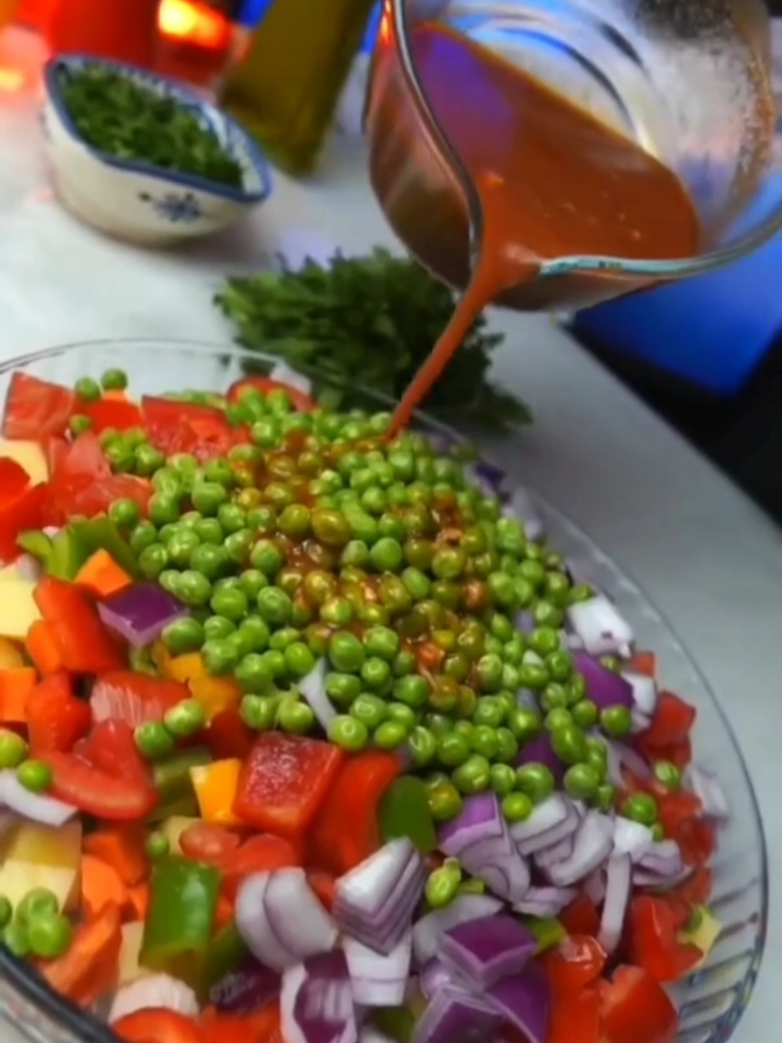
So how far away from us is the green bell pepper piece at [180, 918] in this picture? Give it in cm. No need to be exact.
50 cm
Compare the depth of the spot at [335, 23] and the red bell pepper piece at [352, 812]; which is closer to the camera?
the red bell pepper piece at [352, 812]
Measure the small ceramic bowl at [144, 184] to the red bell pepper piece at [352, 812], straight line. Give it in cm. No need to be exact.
35 cm
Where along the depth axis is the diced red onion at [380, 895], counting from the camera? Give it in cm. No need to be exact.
51 cm
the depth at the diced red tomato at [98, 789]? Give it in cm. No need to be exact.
52 cm
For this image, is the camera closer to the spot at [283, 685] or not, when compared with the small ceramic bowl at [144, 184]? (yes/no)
yes
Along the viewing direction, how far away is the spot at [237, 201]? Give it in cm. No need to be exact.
82 cm
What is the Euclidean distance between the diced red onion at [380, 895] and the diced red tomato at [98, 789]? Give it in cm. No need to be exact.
7 cm
